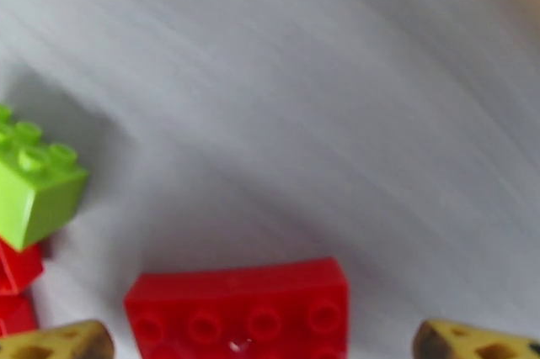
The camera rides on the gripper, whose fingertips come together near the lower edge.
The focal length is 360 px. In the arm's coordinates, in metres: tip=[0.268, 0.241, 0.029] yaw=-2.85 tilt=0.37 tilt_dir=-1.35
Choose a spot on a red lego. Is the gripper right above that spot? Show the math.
Red lego: pixel (240, 317)
Where the gripper would land: (275, 346)
Offset right in the image ≈ -0.010 m
Offset up in the image ≈ 0.009 m
Image right, in the arm's axes = (cos(yaw), sin(yaw)) = (cos(-2.85), sin(-2.85)) = (-0.958, -0.287)
Image up, in the arm's axes = (-sin(yaw), cos(yaw)) = (0.287, -0.958)
Move = offset right × image right + offset up × image up = -0.010 × (-0.958, -0.287) + 0.009 × (0.287, -0.958) = (0.012, -0.006) m
Goal = tip + move = (0.268, 0.241) + (0.012, -0.006) = (0.280, 0.235) m
Length of the move = √(0.012² + (-0.006)²) = 0.013 m
Lined up (within 0.02 m)? 0.013 < 0.02, so yes
